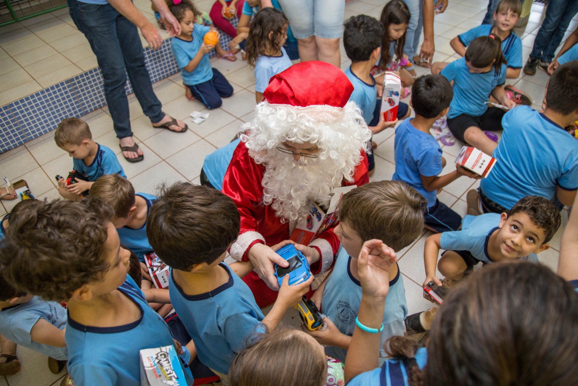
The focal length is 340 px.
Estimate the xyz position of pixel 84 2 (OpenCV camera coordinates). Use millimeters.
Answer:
(-1510, -1411, 2569)

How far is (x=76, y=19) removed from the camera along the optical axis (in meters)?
2.71

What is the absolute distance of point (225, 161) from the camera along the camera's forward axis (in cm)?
214

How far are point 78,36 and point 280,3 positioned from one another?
3.05 metres

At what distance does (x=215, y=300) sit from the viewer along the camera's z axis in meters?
1.32

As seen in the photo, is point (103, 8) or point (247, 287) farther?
point (103, 8)

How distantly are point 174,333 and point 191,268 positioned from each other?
0.71m

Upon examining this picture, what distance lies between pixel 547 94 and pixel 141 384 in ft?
8.89

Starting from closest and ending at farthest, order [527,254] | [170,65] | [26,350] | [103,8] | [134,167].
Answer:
[527,254]
[26,350]
[103,8]
[134,167]
[170,65]

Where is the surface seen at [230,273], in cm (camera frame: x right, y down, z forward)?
(-25, 34, 146)

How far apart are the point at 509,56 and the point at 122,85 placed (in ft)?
12.4

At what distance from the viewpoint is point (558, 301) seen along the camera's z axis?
59 cm

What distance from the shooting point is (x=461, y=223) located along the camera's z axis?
8.24 feet

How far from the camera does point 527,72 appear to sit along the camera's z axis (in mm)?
4195

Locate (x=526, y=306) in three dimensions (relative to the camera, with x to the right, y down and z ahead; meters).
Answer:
(0.41, 0.20, 0.59)

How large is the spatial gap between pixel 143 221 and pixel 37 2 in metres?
5.38

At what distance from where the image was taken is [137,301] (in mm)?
1361

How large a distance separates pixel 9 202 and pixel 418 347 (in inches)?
135

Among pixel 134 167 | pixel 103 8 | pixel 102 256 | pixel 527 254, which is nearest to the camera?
pixel 102 256

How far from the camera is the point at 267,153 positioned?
1.78m

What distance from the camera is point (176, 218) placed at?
4.02ft

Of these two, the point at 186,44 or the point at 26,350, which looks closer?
the point at 26,350

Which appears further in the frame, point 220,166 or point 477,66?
point 477,66
